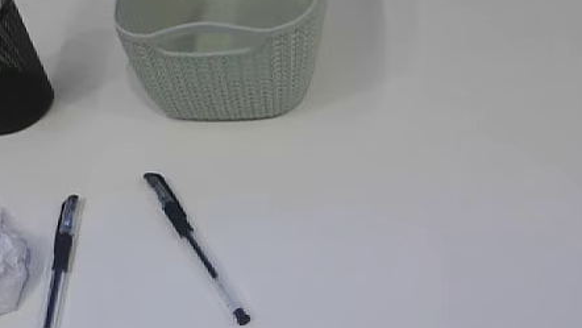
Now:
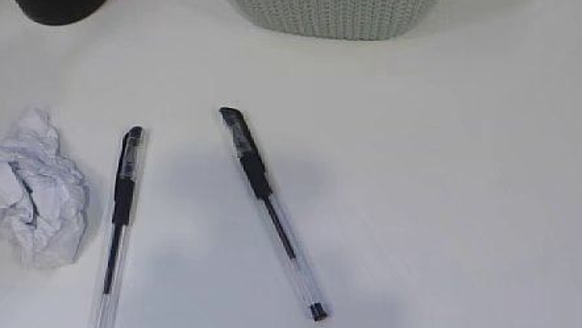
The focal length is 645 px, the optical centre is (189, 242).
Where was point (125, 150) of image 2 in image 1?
[63, 213]
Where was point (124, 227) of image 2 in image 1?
[63, 273]
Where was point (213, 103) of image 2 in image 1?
[138, 174]
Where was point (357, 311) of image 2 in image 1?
[275, 312]
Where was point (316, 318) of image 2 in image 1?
[241, 322]
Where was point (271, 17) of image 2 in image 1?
[180, 105]
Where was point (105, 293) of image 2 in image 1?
[47, 327]
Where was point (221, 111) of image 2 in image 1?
[145, 176]
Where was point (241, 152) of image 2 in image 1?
[164, 203]
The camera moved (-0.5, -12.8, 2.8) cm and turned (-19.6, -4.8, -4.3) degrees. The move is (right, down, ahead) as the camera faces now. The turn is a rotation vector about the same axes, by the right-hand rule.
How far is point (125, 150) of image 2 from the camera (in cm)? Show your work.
In image 1: (63, 213)
Lens distortion: small
Without the rotation = (63, 213) rotated by (19.6, 4.8, 4.3) degrees = (122, -27)
Parallax in y = -27 - 150 = -177 px
Pixels from centre = -27 - 242 = -269 px
Depth = (focal length * move down - pixels from centre * move ahead) / parallax = (645 * (-12.8) - (-269) * 2.8) / (-177) = (-8256 - (-753.2)) / (-177) = -7502.8 / (-177) = 42.4 cm
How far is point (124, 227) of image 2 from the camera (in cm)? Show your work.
In image 1: (63, 273)
Lens distortion: small
Without the rotation = (63, 273) rotated by (19.6, 4.8, 4.3) degrees = (121, 40)
Parallax in y = 40 - 227 = -187 px
Pixels from centre = 40 - 242 = -202 px
Depth = (focal length * move down - pixels from centre * move ahead) / parallax = (645 * (-12.8) - (-202) * 2.8) / (-187) = (-8256 - (-565.6)) / (-187) = -7690.4 / (-187) = 41.1 cm
